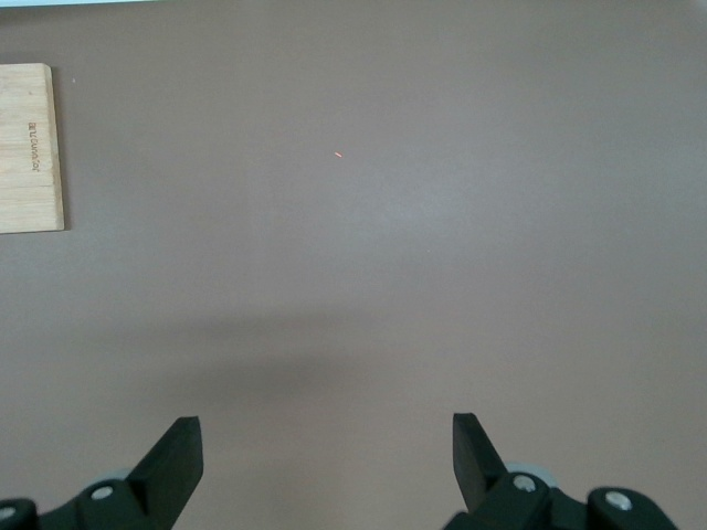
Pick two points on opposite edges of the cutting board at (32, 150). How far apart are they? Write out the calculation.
Actual span: about 24.4 cm
Opposite edges: (32, 64), (32, 231)
Span in the image = 231 - 64 = 167 px
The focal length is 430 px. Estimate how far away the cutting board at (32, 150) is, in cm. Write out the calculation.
Distance from the camera = focal length * actual span / span in the image = 430 * 24.4 / 167 = 62.8 cm
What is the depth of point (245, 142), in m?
0.643
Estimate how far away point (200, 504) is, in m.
0.665
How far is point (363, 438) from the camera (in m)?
0.662
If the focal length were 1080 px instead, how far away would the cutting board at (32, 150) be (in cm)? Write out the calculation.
Distance from the camera = focal length * actual span / span in the image = 1080 * 24.4 / 167 = 157.8 cm
